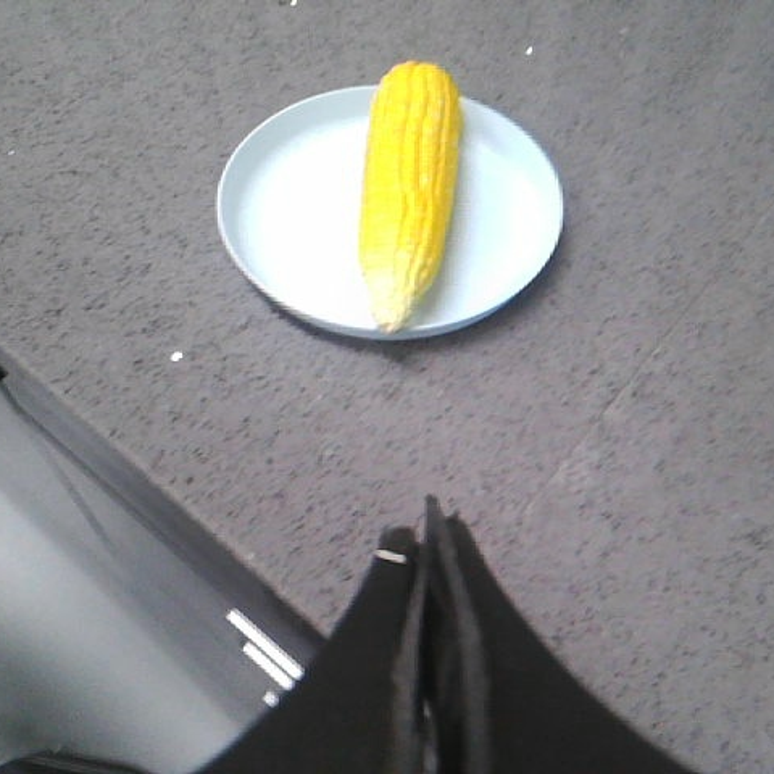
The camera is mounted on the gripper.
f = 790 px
What's the corn @ (416, 112)'s width? -> 4.5 centimeters
What distance is there between the plate @ (292, 178) and the corn @ (416, 112)? -> 8.3 centimeters
How much distance separates the camera from the plate @ (292, 178)? -> 45.4 centimeters
Checking: how far is the corn @ (416, 112) from my camera right now? -> 42.0 centimeters
